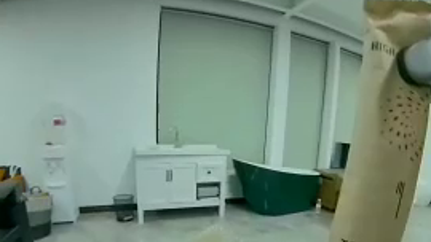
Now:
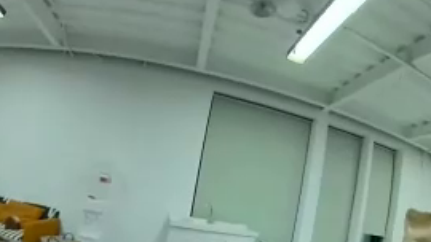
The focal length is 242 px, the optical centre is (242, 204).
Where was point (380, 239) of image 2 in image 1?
[352, 147]
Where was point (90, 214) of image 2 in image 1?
[51, 161]
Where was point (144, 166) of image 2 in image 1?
[97, 99]
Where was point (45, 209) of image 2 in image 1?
[5, 169]
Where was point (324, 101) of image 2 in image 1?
[285, 5]
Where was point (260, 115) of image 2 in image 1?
[216, 26]
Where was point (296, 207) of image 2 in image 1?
[264, 121]
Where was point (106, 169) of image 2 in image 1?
[58, 111]
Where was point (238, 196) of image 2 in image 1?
[203, 115]
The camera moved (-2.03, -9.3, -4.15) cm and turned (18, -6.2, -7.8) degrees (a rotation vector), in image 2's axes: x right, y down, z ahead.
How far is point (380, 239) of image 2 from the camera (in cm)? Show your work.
In image 1: (352, 147)
Lens distortion: too large to triangulate
Depth by eye: about 456.0 cm
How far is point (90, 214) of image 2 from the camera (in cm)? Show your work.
In image 1: (51, 161)
Lens distortion: too large to triangulate
Depth by eye: about 261.6 cm
